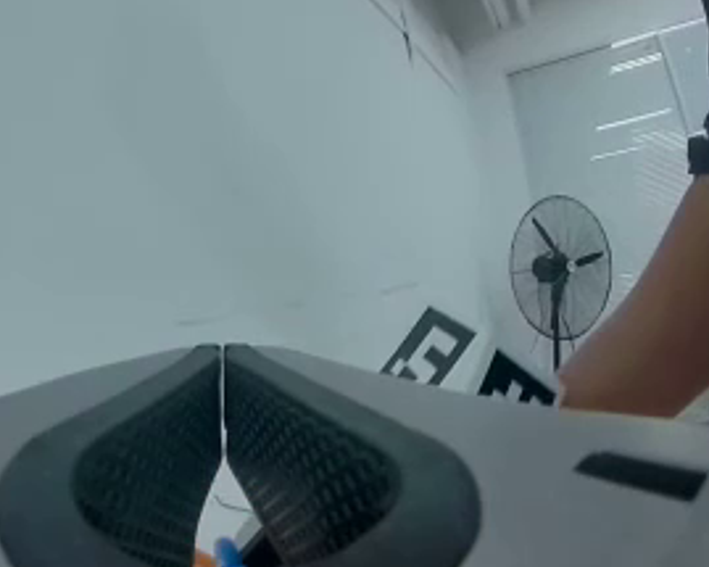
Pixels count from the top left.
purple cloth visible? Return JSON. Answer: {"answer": false}
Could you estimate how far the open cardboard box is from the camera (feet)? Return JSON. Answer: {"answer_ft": null}
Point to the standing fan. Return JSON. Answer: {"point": [562, 270]}
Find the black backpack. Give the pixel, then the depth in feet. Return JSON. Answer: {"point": null, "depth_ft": null}
